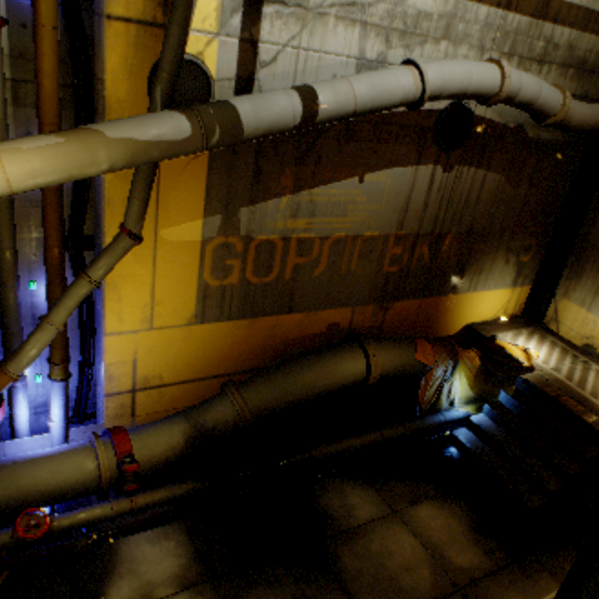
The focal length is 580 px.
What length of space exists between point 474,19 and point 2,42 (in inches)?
256

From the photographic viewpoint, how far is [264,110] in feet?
22.2

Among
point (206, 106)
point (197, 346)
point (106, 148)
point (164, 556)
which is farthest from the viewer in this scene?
point (197, 346)

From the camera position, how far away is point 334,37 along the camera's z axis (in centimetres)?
805

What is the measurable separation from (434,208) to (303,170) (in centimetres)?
292

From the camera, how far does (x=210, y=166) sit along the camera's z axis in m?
8.04

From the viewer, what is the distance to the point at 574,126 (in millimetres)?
9478

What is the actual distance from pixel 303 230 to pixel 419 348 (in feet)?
10.2

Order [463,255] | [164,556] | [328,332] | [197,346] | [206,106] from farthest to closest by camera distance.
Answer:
[463,255] > [328,332] > [197,346] > [164,556] > [206,106]

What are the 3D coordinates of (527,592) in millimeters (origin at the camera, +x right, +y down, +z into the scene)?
(3200, 4120, 7755)

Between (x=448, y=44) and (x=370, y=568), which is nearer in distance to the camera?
(x=370, y=568)

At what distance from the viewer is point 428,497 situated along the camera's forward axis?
9.17m

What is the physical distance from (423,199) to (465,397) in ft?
13.2

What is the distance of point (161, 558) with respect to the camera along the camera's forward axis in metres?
7.49

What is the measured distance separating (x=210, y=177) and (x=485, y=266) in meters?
6.42

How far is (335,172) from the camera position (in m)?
9.06

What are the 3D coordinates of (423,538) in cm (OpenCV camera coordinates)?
(186, 357, 839)

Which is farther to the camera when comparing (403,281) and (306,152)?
(403,281)

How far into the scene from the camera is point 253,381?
898 centimetres

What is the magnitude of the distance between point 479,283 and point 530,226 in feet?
5.24

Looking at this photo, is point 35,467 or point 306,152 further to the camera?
point 306,152

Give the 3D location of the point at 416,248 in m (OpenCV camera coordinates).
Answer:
(2.18, -0.91, 10.68)

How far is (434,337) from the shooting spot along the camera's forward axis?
11.3 meters
